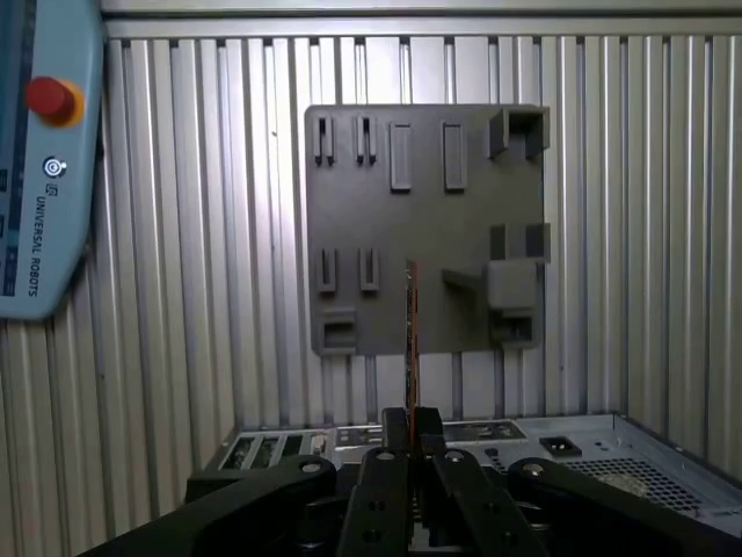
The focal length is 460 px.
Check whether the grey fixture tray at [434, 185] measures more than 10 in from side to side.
no
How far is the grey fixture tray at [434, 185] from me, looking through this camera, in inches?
approximately 16 in
